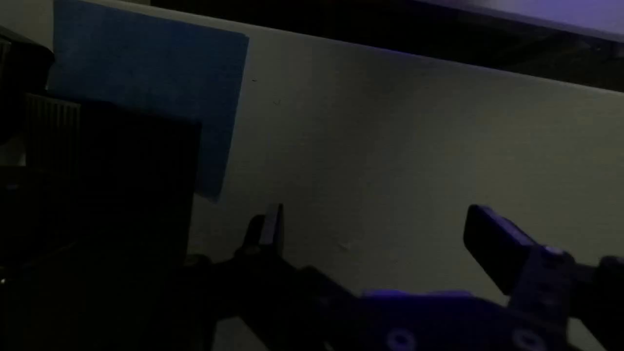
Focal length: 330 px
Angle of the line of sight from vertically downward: 13°
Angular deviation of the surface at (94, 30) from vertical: 90°
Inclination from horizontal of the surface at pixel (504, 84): 0°
